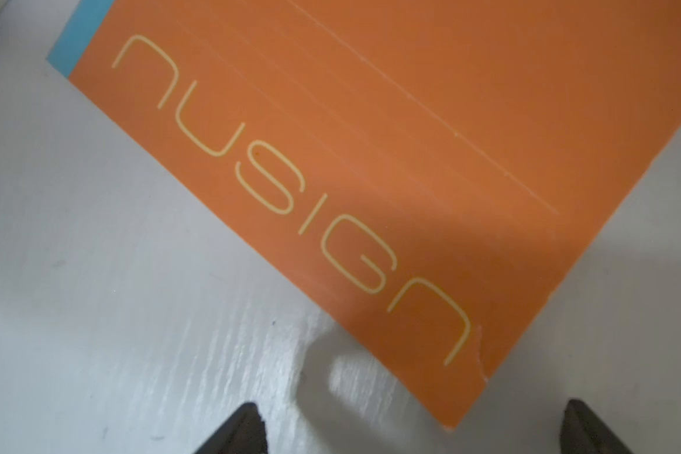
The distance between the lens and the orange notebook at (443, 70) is 10 centimetres.
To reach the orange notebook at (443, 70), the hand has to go right.
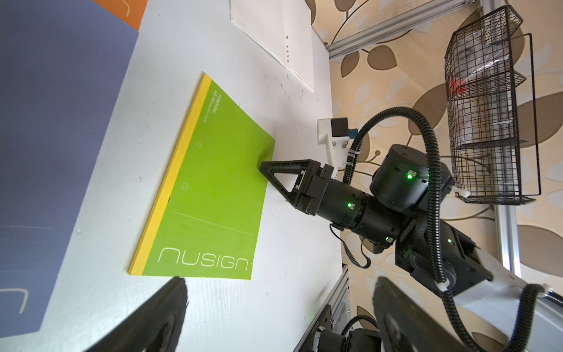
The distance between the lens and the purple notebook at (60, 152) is 14 centimetres.
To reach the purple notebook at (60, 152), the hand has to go left.
